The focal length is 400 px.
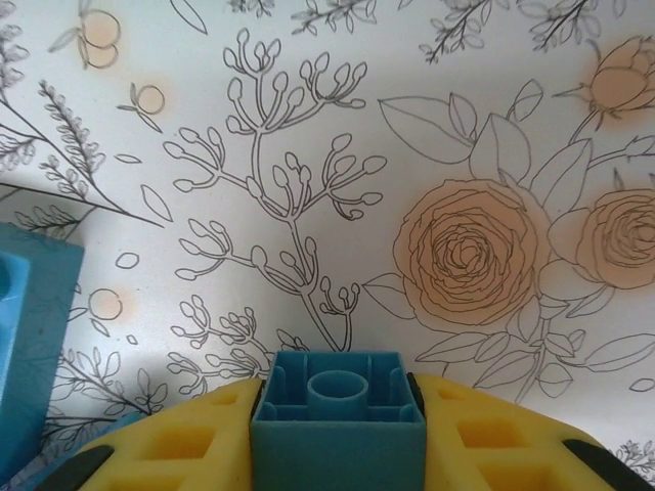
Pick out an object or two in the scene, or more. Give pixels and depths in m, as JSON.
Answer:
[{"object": "blue brick", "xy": [338, 450], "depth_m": 0.073}]

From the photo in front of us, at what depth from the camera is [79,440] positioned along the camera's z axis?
112 mm

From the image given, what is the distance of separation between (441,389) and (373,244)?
0.038 meters

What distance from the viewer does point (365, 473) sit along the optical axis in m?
0.074

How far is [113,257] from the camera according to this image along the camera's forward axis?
0.343 ft

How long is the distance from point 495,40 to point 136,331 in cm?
11.8

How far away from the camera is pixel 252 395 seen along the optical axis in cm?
8.2

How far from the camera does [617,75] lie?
0.096 metres

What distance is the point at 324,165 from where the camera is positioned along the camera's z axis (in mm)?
100

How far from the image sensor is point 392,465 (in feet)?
0.241

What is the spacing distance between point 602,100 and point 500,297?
0.054 meters

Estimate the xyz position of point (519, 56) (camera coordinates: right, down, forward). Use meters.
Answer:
(0.046, -0.046, 0.096)

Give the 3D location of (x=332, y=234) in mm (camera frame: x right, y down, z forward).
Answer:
(0, -3, 103)

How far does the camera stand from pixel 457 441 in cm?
6.3
